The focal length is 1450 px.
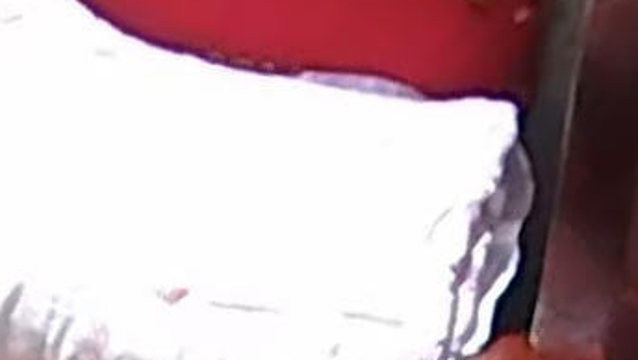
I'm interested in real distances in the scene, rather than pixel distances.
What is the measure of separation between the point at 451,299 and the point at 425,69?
1.058ft

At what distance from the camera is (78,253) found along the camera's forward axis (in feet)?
2.65

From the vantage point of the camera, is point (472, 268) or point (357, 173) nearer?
point (472, 268)

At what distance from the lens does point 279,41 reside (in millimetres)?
1083

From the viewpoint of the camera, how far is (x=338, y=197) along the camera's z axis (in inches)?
34.32

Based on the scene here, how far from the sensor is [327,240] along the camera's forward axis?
32.16 inches

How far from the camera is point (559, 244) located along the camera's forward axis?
0.91 meters

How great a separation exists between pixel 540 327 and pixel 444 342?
0.17 meters

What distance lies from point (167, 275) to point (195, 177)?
0.12 m

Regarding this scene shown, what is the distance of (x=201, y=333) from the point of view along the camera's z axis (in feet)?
2.51

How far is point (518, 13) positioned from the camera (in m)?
1.05

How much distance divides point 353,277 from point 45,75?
32.4cm

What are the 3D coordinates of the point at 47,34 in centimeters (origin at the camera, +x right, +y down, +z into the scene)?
(-19.0, -10.2, 100.9)

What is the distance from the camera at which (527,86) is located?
1.09 meters

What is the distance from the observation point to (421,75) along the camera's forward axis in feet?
3.53

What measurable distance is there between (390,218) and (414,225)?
19 mm

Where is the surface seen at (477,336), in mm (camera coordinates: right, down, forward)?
(85, 84, 777)

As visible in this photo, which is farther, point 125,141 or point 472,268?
point 125,141

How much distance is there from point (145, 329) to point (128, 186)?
0.14 metres

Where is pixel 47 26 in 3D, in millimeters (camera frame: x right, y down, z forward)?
(-190, -107, 1011)
